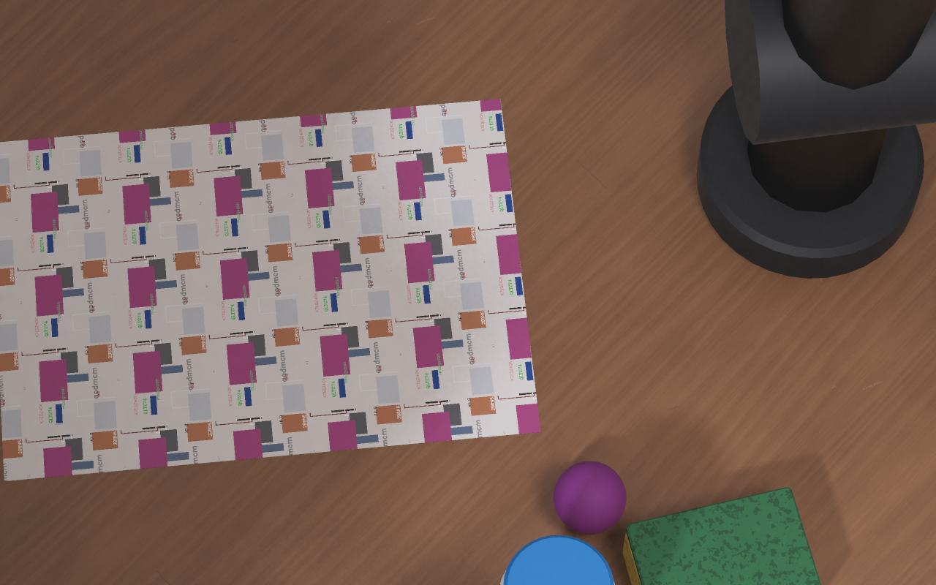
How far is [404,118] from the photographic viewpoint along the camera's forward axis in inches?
71.40

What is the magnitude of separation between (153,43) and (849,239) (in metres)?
0.42

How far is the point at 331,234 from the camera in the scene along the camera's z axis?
1782 mm

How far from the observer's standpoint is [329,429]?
173.3 centimetres

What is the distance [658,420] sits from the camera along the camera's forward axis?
173.7cm

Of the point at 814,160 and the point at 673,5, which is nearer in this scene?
the point at 814,160

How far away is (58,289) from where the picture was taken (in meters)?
1.77

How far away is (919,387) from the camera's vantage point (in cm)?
174.7

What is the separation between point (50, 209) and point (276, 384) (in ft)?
0.56

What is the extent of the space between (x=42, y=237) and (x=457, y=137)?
9.66 inches

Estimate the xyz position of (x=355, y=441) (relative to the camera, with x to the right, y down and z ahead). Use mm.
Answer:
(-62, 82, 1730)

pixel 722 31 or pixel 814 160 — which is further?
pixel 722 31

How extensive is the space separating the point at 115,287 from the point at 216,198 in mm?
79

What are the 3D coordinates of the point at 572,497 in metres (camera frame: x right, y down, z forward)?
(0.056, 0.110, 1.679)

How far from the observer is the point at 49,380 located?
5.720ft

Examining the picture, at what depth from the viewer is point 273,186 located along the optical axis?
1795 mm

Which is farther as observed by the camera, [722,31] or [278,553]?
[722,31]

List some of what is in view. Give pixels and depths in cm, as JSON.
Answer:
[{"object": "ball", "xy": [589, 497], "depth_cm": 167.6}]
